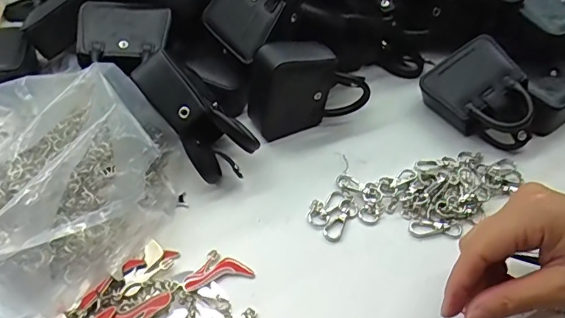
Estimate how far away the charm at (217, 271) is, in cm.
32.8
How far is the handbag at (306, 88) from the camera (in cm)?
41.5
